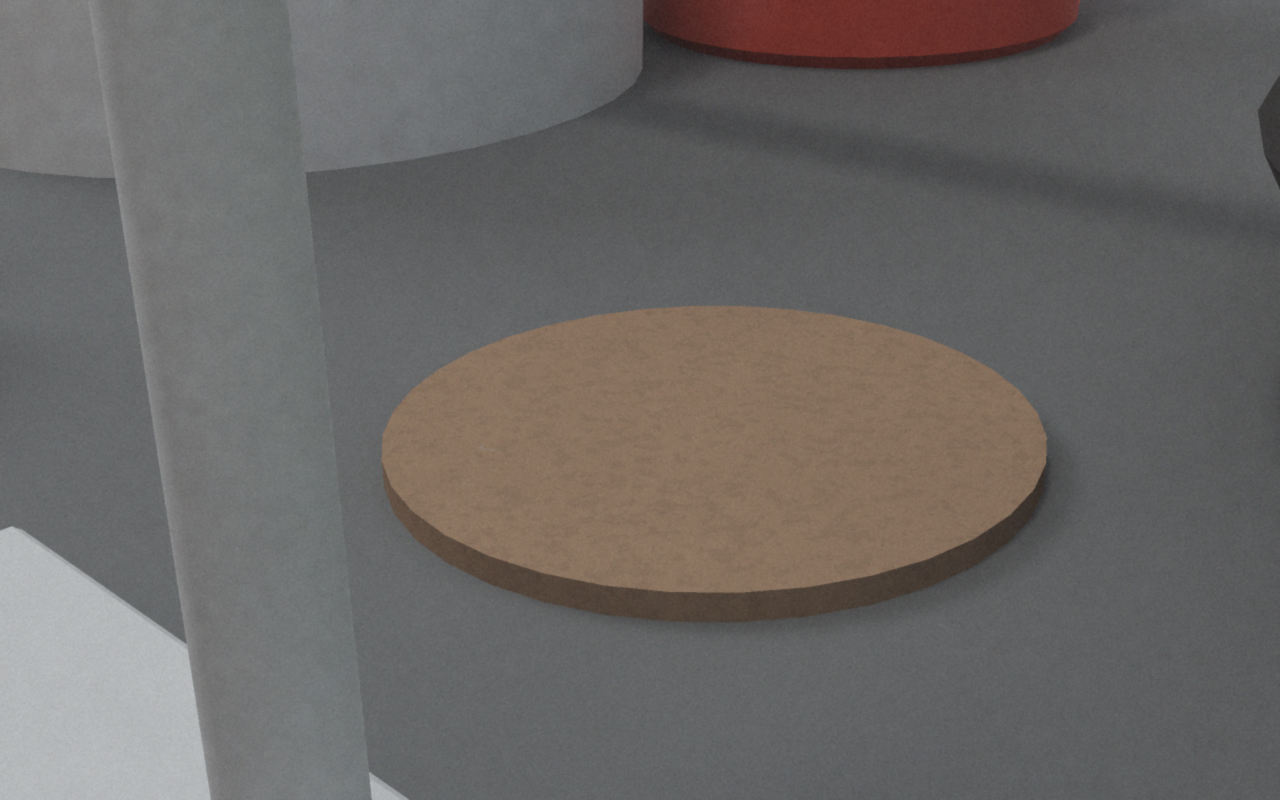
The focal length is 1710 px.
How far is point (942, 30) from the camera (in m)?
0.439
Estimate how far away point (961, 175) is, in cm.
35.8
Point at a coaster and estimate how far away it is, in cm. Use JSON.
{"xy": [714, 463], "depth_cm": 22.8}
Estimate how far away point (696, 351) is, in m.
0.263
